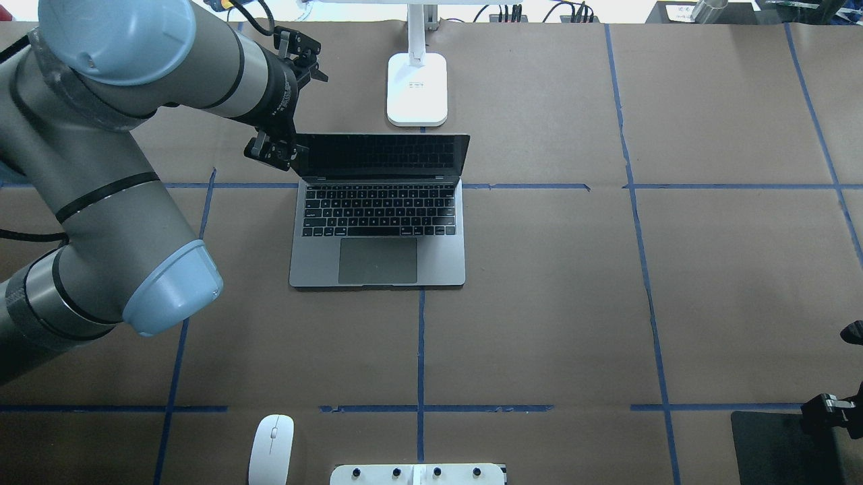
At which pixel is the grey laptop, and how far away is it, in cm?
(371, 209), 86.7 cm
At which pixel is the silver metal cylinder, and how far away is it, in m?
(705, 11), 1.074 m
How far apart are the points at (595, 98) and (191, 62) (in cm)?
83.7
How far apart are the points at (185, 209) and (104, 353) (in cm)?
27.6
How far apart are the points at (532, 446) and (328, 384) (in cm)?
33.9
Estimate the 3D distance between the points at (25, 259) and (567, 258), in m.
0.962
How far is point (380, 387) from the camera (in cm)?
76.6
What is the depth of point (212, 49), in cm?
33.8
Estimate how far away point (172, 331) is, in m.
0.796
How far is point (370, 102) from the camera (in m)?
0.964
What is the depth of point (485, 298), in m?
0.820
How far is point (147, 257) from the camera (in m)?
0.342
